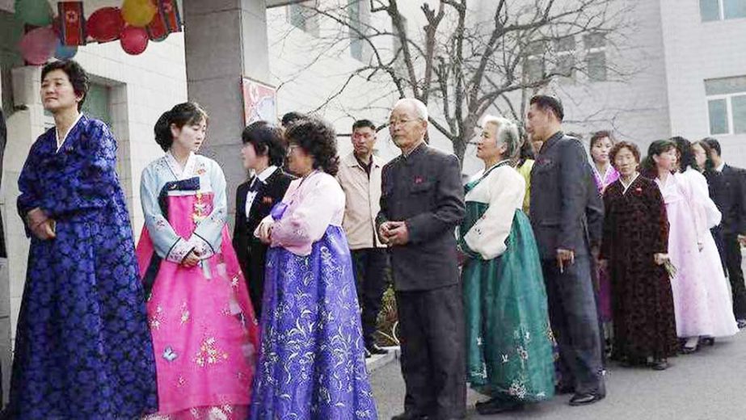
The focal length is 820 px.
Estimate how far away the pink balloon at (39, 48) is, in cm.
614.5
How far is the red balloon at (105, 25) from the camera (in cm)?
639.8
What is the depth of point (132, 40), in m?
6.422
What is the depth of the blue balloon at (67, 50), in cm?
641.8
